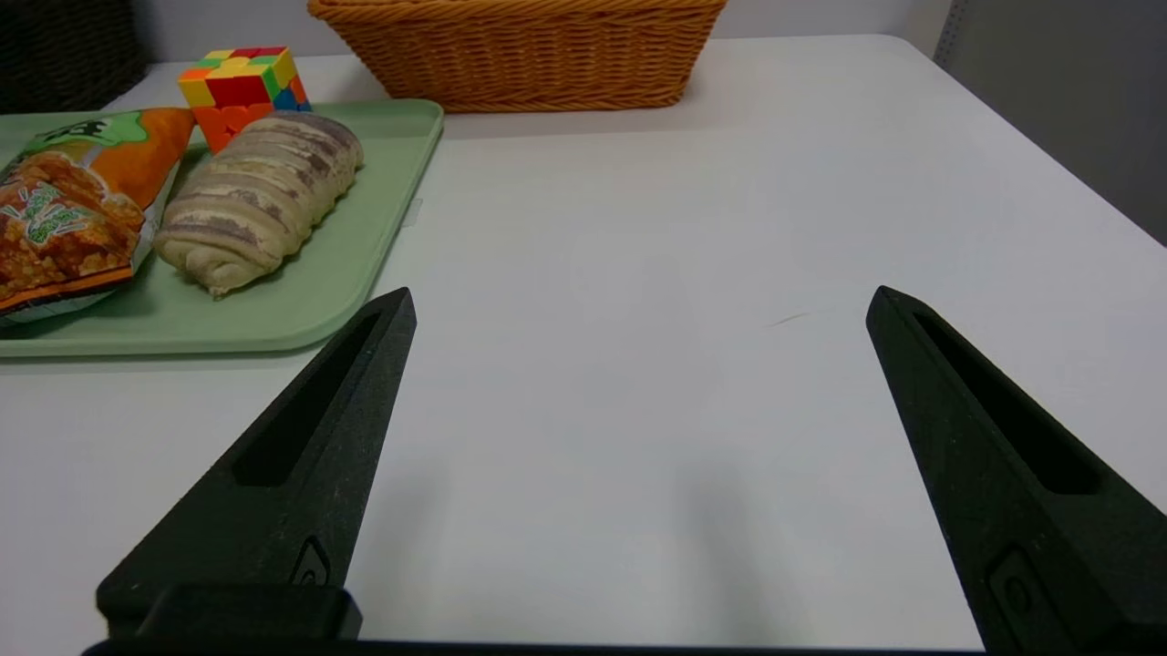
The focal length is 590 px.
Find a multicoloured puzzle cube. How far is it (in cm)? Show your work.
Pixel: (241, 83)
Endpoints: (194, 111), (295, 65)
Apparent size = √((295 - 194)² + (111 - 65)²) = 111 px
Actual size ≈ 7.2 cm
Depth = focal length × actual size / apparent size = 590 × 7.2 / 111 = 38.3 cm
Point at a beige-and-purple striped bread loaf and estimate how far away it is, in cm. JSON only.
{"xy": [249, 206], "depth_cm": 28.9}
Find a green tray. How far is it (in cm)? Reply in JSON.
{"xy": [160, 317], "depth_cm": 28.5}
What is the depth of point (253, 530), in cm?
6.6
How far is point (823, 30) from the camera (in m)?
0.567
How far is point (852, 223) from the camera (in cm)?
32.4
